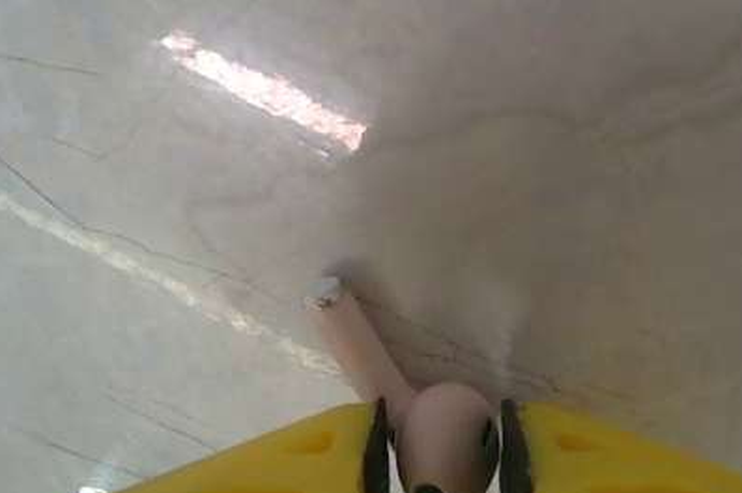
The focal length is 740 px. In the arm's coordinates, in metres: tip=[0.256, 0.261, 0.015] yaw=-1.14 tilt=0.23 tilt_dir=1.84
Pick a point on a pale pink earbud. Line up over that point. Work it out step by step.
Pale pink earbud: at (443, 424)
Spot straight below the gripper: (444, 441)
Offset right in the image ≈ 0.001 m
Offset up in the image ≈ 0.005 m
Image right, in the arm's axes = (cos(yaw), sin(yaw)) = (cos(-1.14), sin(-1.14)) = (0.418, -0.909)
Image up, in the arm's axes = (-sin(yaw), cos(yaw)) = (0.909, 0.418)
Move = offset right * image right + offset up * image up = 0.001 * (0.418, -0.909) + 0.005 * (0.909, 0.418) = (0.005, 0.001) m
New position = tip + move = (0.256, 0.261) + (0.005, 0.001) = (0.261, 0.262) m
Length of the move = sqrt(0.005^2 + 0.001^2) = 0.005 m
Lined up before moving (within 0.02 m)? 0.005 < 0.02, so yes
